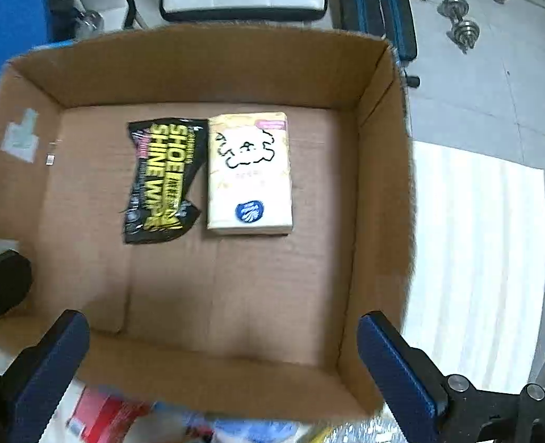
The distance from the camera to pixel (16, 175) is 23.8 cm.
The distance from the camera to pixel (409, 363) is 8.0 cm.
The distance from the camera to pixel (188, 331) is 26.9 cm.
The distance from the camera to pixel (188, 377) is 20.4 cm.
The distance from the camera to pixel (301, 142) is 29.2 cm.
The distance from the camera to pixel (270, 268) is 28.0 cm.
